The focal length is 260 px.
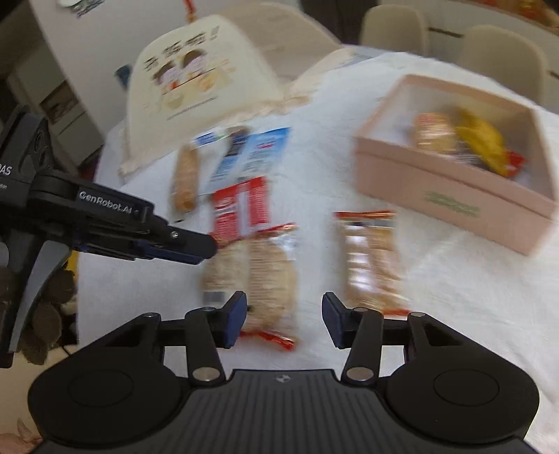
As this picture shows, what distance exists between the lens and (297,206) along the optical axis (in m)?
0.280

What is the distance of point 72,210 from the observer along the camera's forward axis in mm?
107

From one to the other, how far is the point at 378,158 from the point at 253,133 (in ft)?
0.802

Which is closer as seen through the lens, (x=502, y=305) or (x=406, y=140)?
(x=502, y=305)

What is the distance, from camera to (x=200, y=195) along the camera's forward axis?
33.4 centimetres

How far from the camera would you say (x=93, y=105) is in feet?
4.423

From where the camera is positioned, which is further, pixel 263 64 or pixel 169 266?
pixel 263 64

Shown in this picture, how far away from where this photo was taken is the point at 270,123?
1.357ft

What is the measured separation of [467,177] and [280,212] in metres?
0.190

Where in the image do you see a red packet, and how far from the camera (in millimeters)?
(241, 206), 278 millimeters

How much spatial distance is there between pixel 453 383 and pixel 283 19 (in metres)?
0.891

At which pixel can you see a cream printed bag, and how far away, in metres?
(196, 87), 0.442 metres

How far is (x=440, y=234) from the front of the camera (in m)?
0.211

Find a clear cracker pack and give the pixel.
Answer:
(266, 276)

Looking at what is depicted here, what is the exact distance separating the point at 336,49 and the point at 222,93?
41.9cm

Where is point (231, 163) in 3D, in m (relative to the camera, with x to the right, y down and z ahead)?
(-0.069, -0.098, 0.338)

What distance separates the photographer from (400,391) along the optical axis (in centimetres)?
4.9

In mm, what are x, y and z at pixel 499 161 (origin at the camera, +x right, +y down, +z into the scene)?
(250, -86, 215)

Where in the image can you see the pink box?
(451, 196)

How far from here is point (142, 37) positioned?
1219 millimetres
